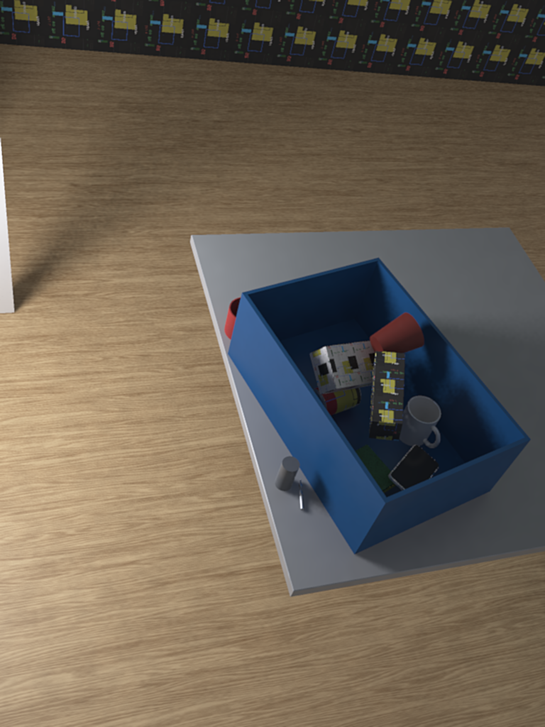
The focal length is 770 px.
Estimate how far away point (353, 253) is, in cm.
230.7
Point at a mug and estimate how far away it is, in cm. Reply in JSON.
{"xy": [417, 428], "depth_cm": 182.4}
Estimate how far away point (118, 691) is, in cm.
215.1
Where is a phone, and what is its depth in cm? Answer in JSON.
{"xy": [414, 468], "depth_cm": 178.5}
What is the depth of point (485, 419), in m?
1.768
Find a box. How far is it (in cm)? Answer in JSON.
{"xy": [343, 366], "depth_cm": 177.5}
